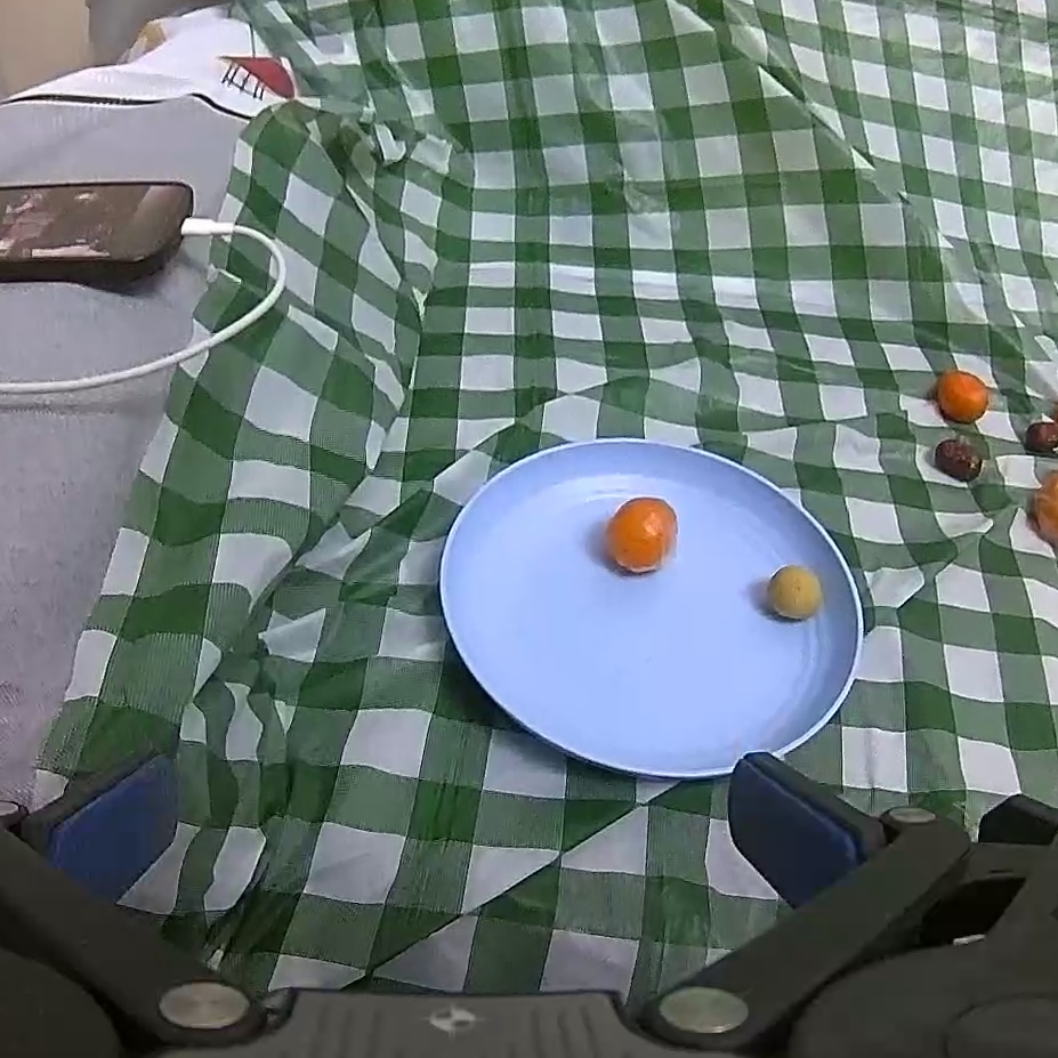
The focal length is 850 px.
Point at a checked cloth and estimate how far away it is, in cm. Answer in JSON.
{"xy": [713, 135], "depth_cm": 56.5}
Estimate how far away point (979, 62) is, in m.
0.54
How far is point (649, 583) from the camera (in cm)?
40.2
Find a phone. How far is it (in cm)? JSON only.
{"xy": [23, 234], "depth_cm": 31.4}
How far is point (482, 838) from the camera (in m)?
0.31
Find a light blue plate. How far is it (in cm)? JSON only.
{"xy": [599, 705], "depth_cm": 35.6}
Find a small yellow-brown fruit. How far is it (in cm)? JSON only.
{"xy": [793, 591], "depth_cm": 37.8}
